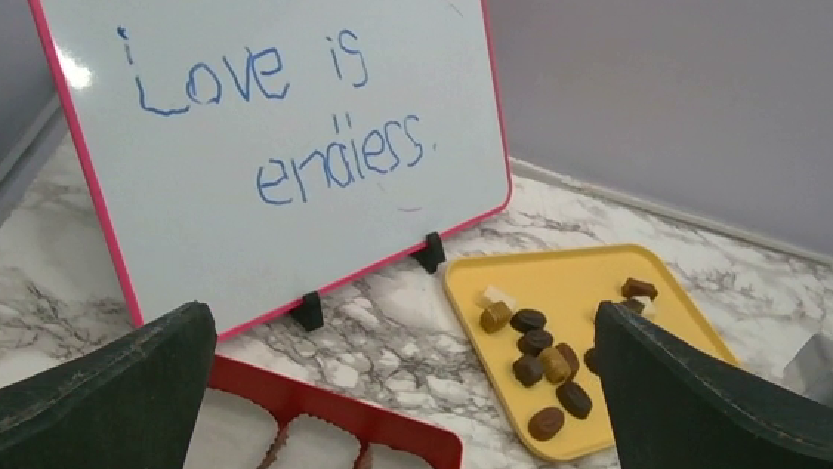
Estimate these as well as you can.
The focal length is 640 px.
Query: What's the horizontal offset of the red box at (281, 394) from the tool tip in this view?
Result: 10 centimetres left, roughly.
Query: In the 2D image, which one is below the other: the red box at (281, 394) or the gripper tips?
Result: In the 2D image, the red box at (281, 394) is below the gripper tips.
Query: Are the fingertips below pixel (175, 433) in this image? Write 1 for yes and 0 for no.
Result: 0.
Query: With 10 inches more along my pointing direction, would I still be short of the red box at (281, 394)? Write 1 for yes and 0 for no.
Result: 0
